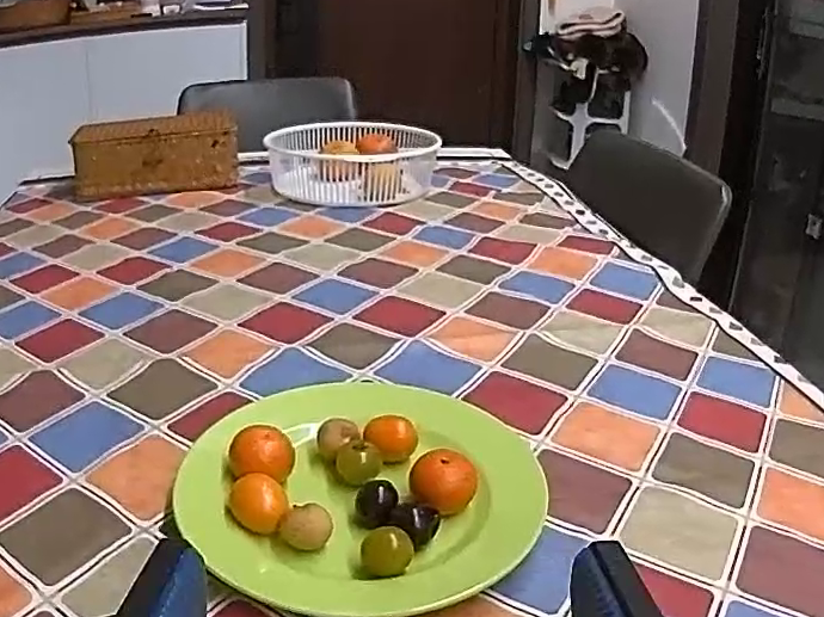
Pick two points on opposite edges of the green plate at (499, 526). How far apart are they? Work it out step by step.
Real span ≈ 21.7 cm
Edge pixels: (174, 515), (545, 486)
Span in pixels = √((545 − 174)² + (515 − 486)²) = 372 px
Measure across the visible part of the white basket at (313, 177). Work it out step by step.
Real span ≈ 23.3 cm
Edge pixels: (269, 162), (435, 162)
Span in pixels = 435 − 269 = 166 px
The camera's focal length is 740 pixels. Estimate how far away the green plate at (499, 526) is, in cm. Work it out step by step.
Depth = focal length × real span / span in pixels = 740 × 21.7 / 372 = 43.2 cm
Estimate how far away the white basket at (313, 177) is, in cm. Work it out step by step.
Depth = focal length × real span / span in pixels = 740 × 23.3 / 166 = 103.9 cm
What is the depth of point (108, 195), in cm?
102.7
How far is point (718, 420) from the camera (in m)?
0.532
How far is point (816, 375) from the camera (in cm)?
168.8
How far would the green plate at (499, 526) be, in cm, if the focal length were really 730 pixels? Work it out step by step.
Depth = focal length × real span / span in pixels = 730 × 21.7 / 372 = 42.6 cm
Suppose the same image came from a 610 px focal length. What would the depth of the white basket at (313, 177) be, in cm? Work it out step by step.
Depth = focal length × real span / span in pixels = 610 × 23.3 / 166 = 85.6 cm
